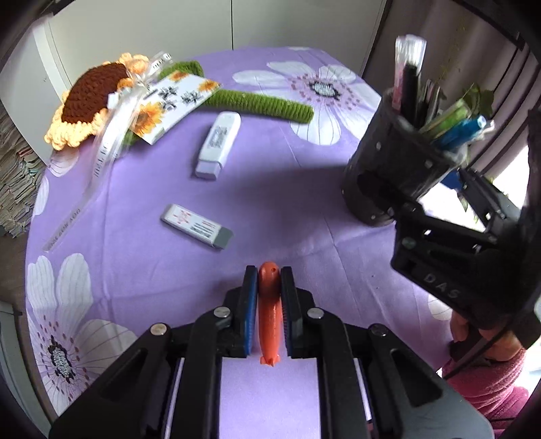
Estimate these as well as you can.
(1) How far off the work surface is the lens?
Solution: ~5.8 inches
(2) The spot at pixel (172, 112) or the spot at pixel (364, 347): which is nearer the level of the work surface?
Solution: the spot at pixel (172, 112)
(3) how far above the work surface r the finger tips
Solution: ~0.6 inches
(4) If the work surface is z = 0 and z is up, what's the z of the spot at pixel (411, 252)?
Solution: ~3.0 inches
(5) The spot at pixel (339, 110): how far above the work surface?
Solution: ~0.0 inches
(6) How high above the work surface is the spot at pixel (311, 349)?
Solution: ~2.8 inches
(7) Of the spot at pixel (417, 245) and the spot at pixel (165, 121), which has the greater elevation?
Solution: the spot at pixel (417, 245)
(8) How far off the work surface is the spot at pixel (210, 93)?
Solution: ~1.1 inches
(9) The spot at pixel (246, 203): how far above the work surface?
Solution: ~0.0 inches
